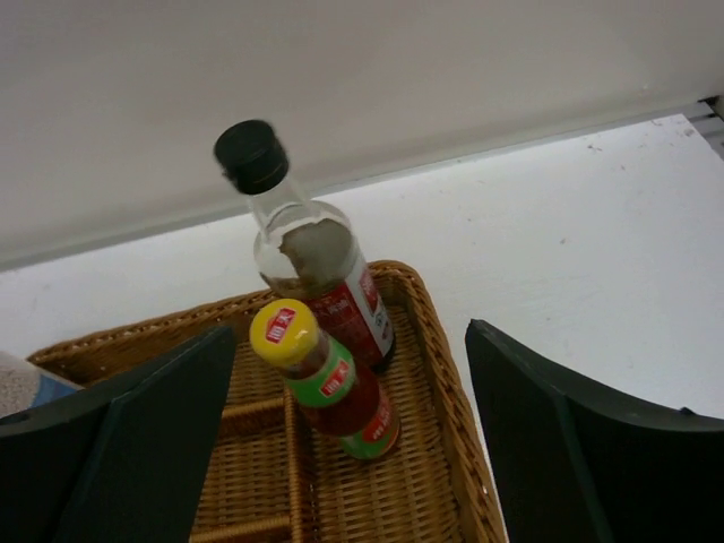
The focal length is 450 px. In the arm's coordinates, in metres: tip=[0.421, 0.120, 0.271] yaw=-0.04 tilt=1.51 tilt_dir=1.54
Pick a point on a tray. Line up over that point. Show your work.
Tray: pixel (403, 497)
Where the gripper would land: (428, 484)
Error right in the image ≈ -0.020 m
Error up in the image ≈ -0.008 m
Image right, in the arm's axes = (cos(yaw), sin(yaw)) = (cos(-0.04), sin(-0.04)) = (0.999, -0.040)
Image up, in the arm's axes = (-sin(yaw), cos(yaw)) = (0.040, 0.999)
Move = error right * image right + error up * image up = -0.020 * (0.999, -0.040) + (-0.008) * (0.040, 0.999) = (-0.020, -0.007) m
Target = tip + move = (0.421, 0.120) + (-0.020, -0.007) = (0.401, 0.113) m
Distance to move = sqrt((-0.020)^2 + (-0.007)^2) = 0.021 m
Already lined up (within 0.02 m)? 0.021 >= 0.02, so no
